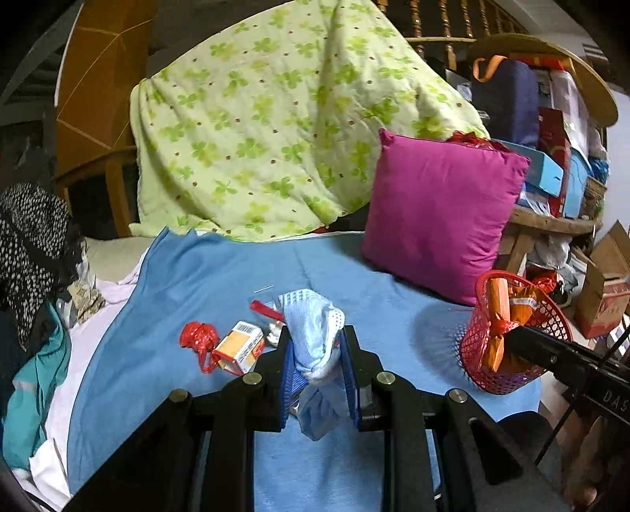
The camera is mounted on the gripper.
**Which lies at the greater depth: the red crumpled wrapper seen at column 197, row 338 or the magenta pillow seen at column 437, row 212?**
magenta pillow

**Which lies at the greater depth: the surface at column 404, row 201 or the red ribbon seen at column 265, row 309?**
surface at column 404, row 201

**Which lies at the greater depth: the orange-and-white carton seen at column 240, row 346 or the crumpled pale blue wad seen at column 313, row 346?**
orange-and-white carton

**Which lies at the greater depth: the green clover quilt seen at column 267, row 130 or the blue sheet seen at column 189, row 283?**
green clover quilt

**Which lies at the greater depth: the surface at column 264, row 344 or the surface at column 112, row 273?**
surface at column 112, row 273

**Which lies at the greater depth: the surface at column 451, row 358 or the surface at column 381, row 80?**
surface at column 381, row 80

